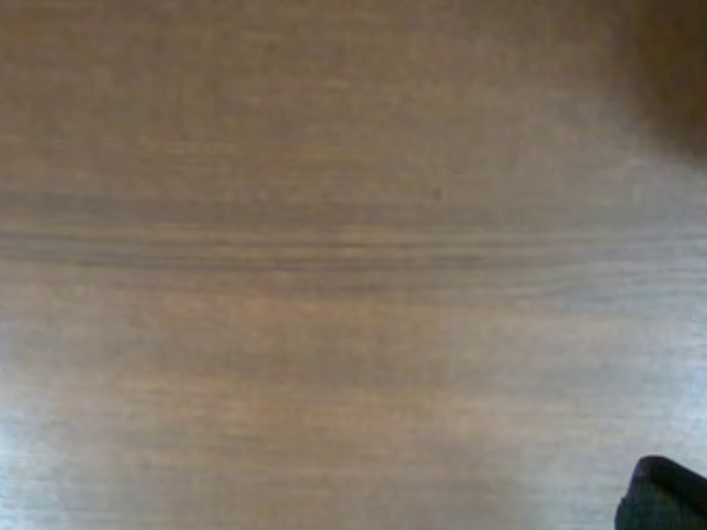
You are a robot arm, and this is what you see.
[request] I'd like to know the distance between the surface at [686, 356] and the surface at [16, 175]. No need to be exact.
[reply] 33cm.
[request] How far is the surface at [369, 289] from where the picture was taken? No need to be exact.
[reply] 34cm.
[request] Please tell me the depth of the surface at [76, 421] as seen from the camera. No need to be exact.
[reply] 35cm.
